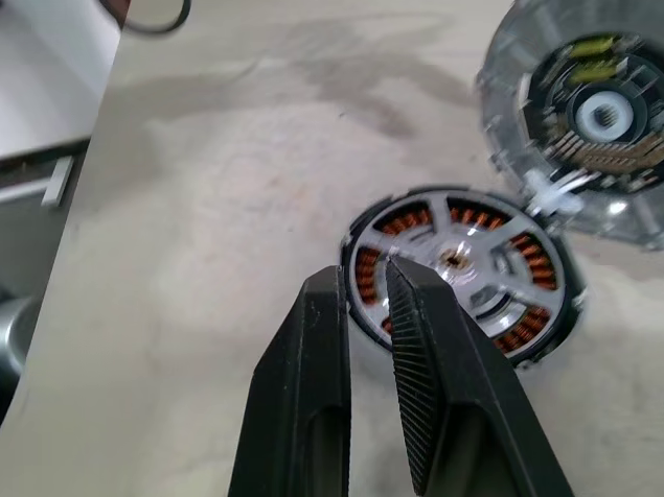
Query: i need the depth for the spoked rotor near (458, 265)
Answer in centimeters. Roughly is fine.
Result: 16cm
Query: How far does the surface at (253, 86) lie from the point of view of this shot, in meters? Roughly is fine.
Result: 0.34m
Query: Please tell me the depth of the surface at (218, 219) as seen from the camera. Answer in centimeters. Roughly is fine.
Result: 24cm
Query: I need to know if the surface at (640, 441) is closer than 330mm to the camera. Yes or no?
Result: yes
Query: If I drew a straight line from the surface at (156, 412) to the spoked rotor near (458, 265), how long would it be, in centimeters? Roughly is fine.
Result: 14cm
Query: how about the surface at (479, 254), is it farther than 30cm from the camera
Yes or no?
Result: no
